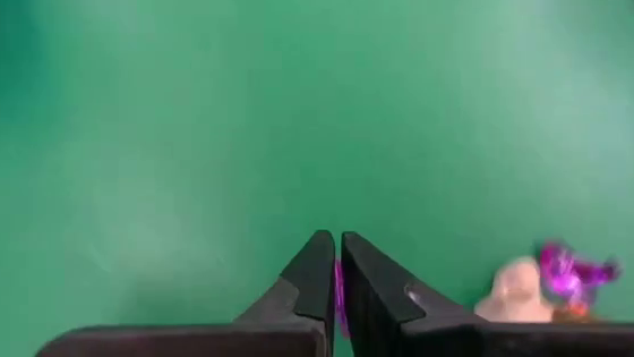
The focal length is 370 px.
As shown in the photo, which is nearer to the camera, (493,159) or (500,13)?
(493,159)

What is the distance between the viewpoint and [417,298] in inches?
2.60

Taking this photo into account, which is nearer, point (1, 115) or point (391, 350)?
point (391, 350)

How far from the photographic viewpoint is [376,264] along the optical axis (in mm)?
82

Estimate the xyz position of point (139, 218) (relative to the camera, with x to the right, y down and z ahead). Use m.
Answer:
(-0.060, 0.013, 0.121)

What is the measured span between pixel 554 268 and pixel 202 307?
0.401 ft

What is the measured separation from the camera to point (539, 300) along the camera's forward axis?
12.8 centimetres

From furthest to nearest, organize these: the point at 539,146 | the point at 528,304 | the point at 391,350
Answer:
the point at 539,146, the point at 528,304, the point at 391,350

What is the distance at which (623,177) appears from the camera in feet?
0.478

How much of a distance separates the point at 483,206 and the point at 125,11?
160mm

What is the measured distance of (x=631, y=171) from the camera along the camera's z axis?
0.481 feet

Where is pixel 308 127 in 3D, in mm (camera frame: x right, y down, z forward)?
(-3, -19, 138)

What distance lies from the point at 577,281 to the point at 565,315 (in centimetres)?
1.3

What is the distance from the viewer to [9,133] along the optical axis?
0.126 m

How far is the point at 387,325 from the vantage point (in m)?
0.062

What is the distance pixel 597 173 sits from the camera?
0.145 metres

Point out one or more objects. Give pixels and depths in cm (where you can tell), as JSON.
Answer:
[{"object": "white skull", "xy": [517, 289], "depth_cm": 12.6}, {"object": "thin purple trinket", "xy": [339, 292]}]

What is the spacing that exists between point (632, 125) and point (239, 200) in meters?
0.161
